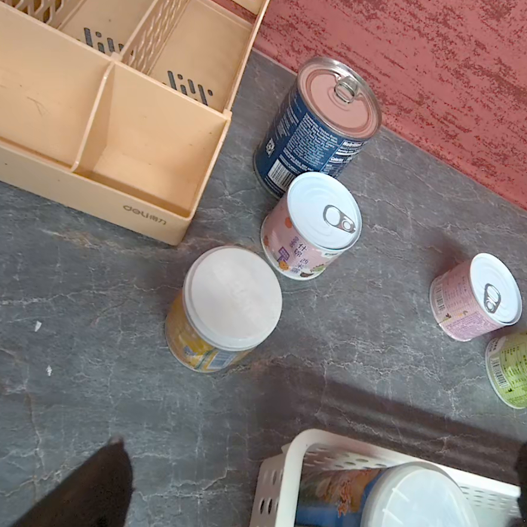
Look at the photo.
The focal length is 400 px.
wondering how long the blue can near <325, 122> is
Report lengths in centimeters.
Roughly 13.3 cm at its longest.

How far is the blue can near <325, 122> from the basket near <318, 451>? Report lengths in centimeters.
Close to 22.8 cm.

Is the width of the blue can near <325, 122> above 10 cm? Reply YES or NO.
NO

